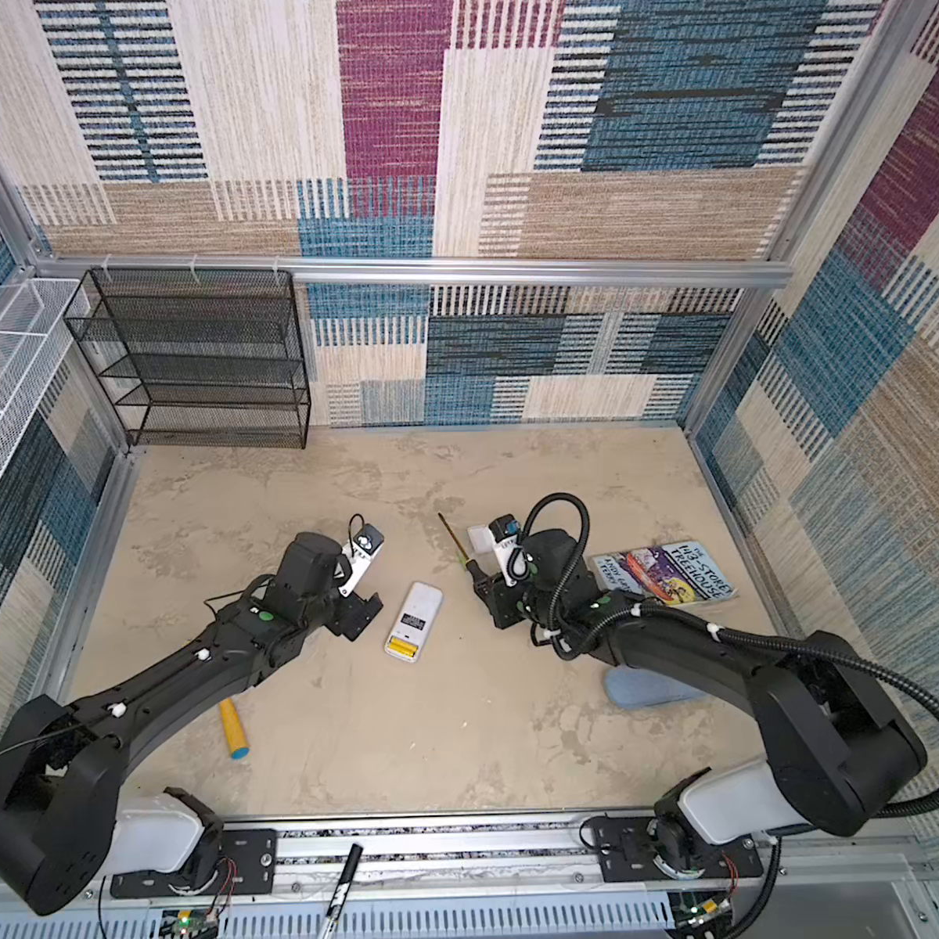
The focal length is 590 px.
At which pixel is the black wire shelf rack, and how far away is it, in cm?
(183, 357), 113.0 cm
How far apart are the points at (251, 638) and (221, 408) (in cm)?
57.6
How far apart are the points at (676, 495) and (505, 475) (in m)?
0.328
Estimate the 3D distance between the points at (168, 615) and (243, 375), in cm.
47.7
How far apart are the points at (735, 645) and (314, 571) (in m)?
0.414
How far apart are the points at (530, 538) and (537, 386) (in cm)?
54.9
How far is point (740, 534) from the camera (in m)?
1.117
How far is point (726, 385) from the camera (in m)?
1.157
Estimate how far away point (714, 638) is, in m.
0.540
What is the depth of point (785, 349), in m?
0.983
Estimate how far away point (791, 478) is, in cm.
97.8
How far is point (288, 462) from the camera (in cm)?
118.7
